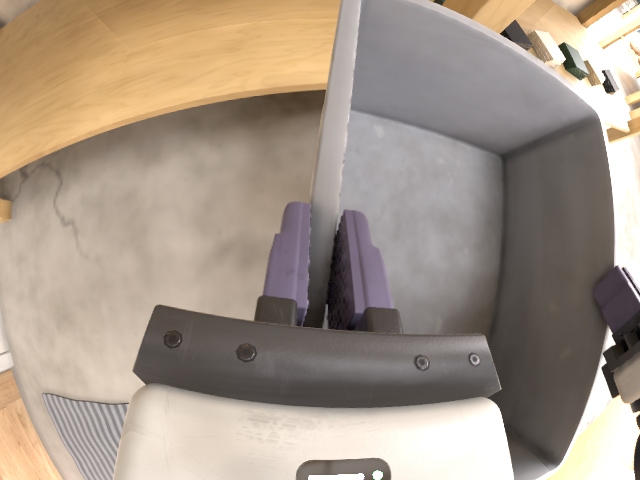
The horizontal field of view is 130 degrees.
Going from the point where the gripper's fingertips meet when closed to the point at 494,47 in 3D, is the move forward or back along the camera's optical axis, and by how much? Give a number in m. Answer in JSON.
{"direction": "forward", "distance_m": 0.029}

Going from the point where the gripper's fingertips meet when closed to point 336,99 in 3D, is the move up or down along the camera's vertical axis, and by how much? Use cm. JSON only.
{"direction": "up", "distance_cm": 6.9}

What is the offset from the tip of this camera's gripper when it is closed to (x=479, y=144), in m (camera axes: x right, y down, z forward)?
(0.221, -0.131, 0.200)

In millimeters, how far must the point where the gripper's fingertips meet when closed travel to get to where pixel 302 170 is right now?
525

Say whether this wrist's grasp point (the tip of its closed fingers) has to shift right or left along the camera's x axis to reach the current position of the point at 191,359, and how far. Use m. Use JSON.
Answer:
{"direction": "left", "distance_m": 0.028}

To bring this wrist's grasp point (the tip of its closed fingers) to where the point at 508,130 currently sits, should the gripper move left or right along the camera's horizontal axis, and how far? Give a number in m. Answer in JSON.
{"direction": "right", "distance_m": 0.233}

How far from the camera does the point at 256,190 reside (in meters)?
0.613

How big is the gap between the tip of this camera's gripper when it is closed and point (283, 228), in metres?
0.031

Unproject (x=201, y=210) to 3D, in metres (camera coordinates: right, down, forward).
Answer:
(-0.266, -0.066, 0.593)

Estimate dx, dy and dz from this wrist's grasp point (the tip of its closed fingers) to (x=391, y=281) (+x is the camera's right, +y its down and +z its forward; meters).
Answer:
(0.081, 0.048, 0.179)

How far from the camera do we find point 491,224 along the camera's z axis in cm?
33.6

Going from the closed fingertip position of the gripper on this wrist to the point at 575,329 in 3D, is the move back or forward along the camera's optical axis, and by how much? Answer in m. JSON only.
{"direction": "forward", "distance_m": 0.064}

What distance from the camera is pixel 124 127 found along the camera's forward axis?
0.570m

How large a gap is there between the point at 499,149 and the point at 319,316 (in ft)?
1.200

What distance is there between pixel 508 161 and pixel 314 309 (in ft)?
1.233

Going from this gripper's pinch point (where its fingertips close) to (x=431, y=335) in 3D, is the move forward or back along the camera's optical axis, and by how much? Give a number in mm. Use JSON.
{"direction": "back", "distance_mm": 60}

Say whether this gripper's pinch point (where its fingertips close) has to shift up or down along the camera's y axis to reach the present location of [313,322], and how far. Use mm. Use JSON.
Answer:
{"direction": "down", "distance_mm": 37}

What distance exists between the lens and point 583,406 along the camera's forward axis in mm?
154

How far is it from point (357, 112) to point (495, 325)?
13.19 inches

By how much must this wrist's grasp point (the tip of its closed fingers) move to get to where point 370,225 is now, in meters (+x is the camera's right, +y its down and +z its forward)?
(0.056, -0.015, 0.179)
